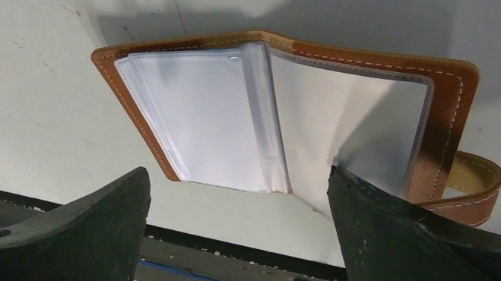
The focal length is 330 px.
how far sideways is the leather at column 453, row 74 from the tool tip Right by 6.4 centimetres.
